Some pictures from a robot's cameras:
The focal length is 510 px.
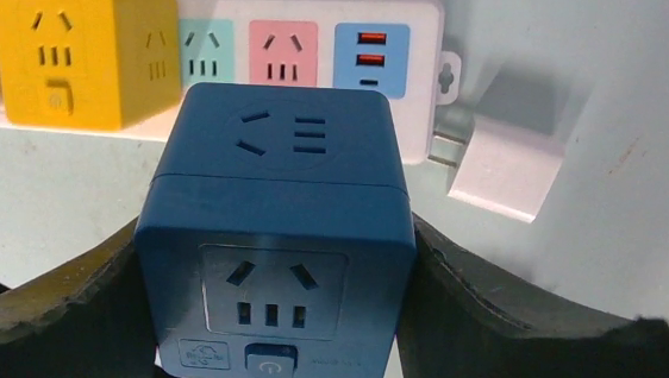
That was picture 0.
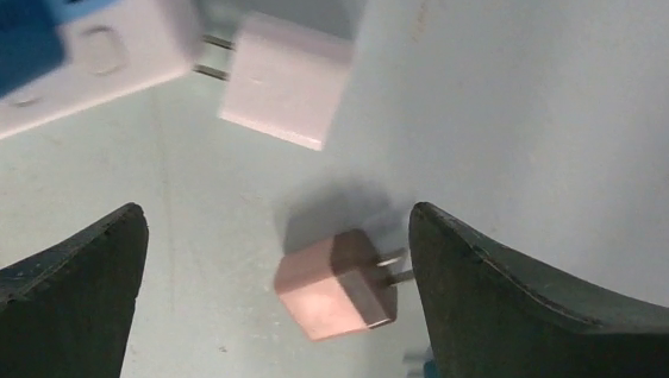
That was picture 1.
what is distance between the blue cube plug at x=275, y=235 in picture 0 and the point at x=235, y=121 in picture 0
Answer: 0.038 m
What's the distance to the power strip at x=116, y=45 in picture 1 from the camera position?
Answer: 0.178 m
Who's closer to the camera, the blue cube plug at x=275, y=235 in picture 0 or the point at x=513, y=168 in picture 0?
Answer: the blue cube plug at x=275, y=235 in picture 0
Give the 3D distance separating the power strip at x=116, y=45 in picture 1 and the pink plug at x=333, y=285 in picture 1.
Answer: 0.134 m
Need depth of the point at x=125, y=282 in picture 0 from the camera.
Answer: 0.102 m
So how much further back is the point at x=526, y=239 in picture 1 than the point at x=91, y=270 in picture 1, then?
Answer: 0.136 m
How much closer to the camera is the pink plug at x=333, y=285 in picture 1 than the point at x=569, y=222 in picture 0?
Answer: 0.056 m
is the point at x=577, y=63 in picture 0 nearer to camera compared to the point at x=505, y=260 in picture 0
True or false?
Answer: true
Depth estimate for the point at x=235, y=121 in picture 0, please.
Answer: 0.125 m
